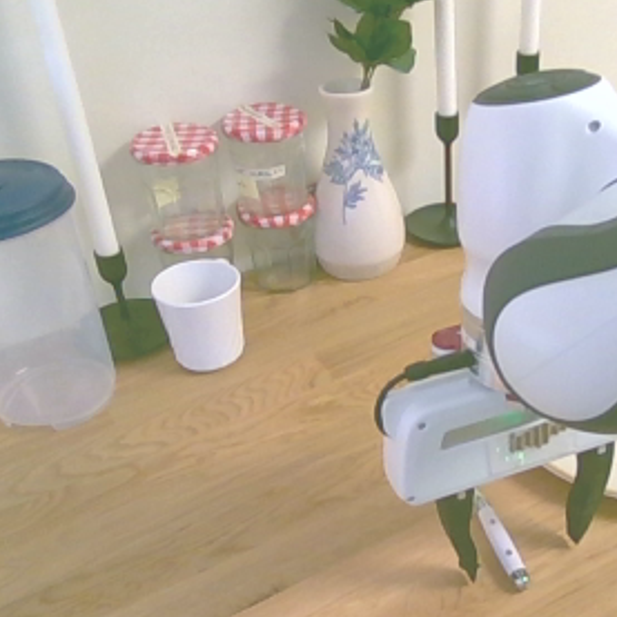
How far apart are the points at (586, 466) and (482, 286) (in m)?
0.181
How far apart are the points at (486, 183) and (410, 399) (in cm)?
14.3
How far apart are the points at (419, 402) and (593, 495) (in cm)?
17.7
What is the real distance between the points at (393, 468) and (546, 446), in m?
0.105
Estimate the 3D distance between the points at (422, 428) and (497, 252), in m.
0.121
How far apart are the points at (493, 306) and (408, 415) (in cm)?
14.6
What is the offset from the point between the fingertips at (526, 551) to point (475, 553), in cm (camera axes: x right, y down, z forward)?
-4.0, -0.6, -3.6
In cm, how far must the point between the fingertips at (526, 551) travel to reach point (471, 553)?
5.8
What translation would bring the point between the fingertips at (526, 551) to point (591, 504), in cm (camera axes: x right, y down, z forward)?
4.5, -3.7, -1.6
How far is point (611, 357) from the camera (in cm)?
36.2
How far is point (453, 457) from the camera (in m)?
0.555
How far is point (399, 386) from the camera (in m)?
0.533
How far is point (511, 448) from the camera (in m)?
0.570
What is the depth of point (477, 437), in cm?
55.4
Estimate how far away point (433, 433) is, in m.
0.538
